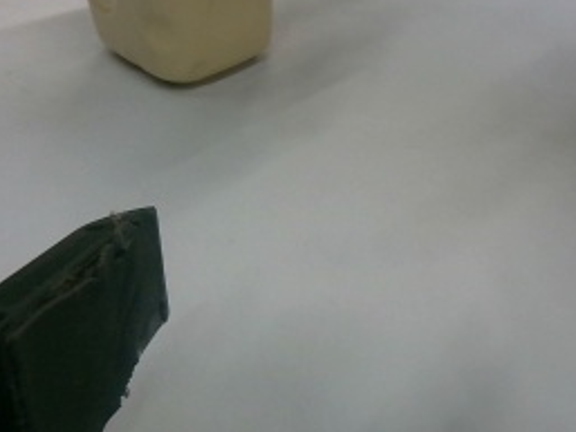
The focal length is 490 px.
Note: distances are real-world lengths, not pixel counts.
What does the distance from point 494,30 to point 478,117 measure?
0.130 meters

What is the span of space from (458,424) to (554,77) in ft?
0.852

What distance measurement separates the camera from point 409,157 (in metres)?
0.246

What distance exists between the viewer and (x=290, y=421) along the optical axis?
0.505ft

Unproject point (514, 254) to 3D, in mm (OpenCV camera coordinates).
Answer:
(99, 17, 201)

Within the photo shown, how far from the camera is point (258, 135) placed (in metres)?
0.257

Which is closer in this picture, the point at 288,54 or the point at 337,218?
the point at 337,218

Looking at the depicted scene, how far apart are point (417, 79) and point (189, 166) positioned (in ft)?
0.514

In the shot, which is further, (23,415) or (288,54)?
(288,54)

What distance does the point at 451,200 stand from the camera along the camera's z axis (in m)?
0.224

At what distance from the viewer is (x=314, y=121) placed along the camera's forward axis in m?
0.266

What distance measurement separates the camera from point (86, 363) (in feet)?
0.234

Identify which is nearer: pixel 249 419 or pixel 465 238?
pixel 249 419

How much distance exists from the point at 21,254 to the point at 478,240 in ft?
0.605

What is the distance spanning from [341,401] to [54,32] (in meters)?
0.293

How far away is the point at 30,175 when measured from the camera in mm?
232

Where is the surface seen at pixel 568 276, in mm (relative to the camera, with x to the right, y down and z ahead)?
(119, 26, 192)

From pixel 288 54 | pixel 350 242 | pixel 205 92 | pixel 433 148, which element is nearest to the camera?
pixel 350 242

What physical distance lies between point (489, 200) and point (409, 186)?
0.040 metres

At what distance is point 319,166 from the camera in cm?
23.9

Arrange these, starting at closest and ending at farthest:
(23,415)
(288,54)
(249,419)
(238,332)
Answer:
1. (23,415)
2. (249,419)
3. (238,332)
4. (288,54)

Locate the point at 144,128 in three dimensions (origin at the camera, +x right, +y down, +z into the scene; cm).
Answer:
(-7.1, -4.4, 25.8)

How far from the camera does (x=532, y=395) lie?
0.157m
